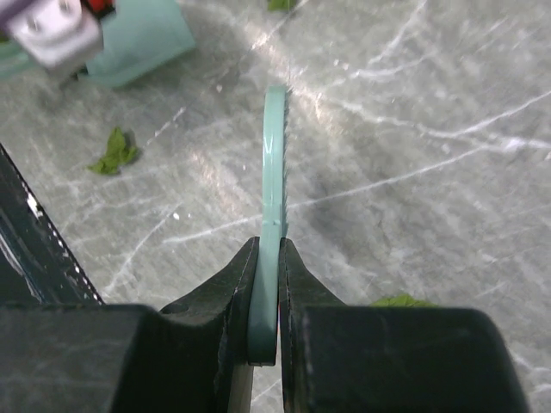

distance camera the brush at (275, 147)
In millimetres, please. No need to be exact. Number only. 160
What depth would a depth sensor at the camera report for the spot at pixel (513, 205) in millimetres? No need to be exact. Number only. 299
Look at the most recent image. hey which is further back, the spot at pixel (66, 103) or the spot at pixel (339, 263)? spot at pixel (66, 103)
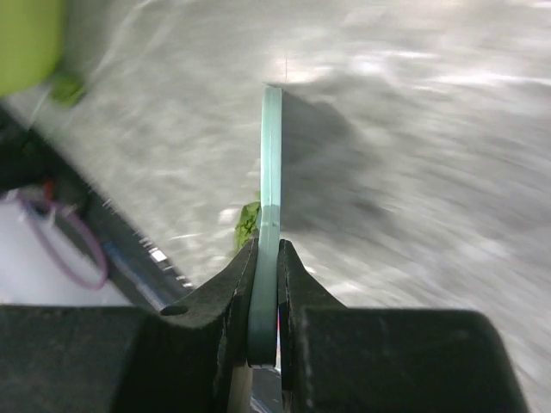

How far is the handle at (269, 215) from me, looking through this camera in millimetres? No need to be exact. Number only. 144
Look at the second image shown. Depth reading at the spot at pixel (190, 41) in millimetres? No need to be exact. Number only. 268
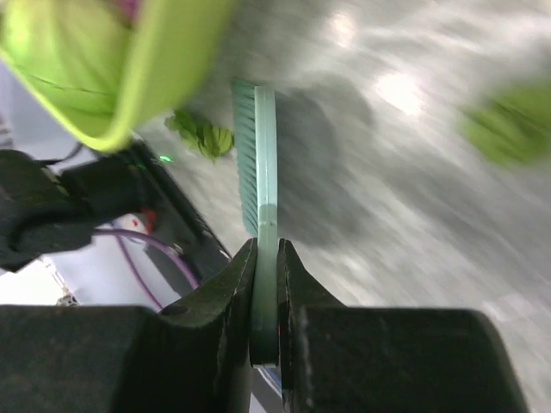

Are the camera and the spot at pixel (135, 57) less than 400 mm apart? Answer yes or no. yes
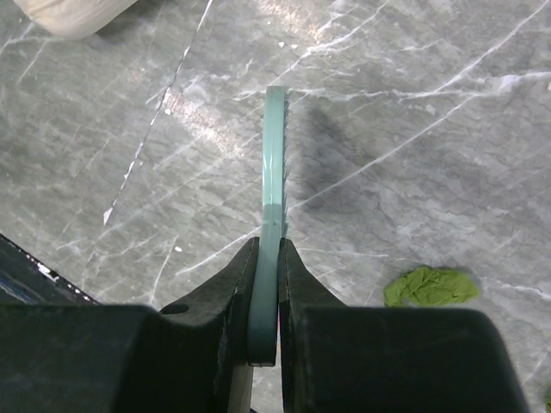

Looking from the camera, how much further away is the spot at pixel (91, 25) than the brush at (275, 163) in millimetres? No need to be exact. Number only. 111
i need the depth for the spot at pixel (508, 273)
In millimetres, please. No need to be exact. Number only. 299
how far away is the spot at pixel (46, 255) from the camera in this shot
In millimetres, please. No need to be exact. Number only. 404
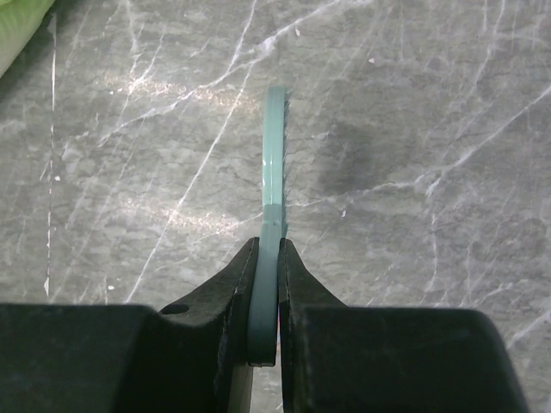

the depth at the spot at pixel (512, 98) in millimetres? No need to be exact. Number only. 315
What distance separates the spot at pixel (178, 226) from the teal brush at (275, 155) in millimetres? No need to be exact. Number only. 249
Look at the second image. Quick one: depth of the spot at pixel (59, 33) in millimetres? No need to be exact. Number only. 322
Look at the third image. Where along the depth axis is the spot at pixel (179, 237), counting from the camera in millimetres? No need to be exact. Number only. 345
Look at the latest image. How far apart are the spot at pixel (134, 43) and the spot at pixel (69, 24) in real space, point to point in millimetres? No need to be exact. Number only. 75
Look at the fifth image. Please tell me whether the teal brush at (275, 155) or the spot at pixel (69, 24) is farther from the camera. spot at pixel (69, 24)
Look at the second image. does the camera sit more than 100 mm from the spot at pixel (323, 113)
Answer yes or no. yes
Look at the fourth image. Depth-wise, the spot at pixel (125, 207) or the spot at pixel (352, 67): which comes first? spot at pixel (352, 67)
